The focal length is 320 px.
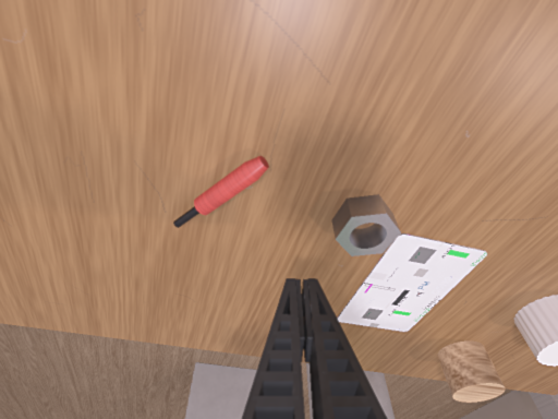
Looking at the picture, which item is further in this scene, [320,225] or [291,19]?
[320,225]

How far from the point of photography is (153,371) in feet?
5.771

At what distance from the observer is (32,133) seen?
12.9 cm

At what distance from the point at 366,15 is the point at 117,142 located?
10.3 centimetres

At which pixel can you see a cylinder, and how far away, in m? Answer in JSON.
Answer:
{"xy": [470, 372], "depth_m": 0.224}

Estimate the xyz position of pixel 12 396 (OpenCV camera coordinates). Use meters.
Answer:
(-1.618, 1.135, 1.970)

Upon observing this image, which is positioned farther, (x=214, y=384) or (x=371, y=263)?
(x=214, y=384)

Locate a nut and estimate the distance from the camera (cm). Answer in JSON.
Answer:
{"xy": [365, 236], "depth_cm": 15.9}

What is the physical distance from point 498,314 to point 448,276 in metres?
0.064

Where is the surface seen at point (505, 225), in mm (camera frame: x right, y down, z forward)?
(114, 8, 163)

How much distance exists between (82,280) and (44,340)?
177.4cm

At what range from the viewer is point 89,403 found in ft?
6.718

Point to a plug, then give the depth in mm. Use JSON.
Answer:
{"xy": [226, 189], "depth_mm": 136}

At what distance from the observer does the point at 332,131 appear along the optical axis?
129 millimetres

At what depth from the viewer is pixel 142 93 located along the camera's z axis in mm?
118

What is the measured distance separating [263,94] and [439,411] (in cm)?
273.6

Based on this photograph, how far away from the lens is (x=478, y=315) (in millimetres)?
217

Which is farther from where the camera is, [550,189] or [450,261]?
[450,261]

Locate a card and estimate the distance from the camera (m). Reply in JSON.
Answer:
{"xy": [409, 282], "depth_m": 0.191}

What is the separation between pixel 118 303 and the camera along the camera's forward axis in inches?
8.07

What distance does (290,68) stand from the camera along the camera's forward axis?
0.113 meters
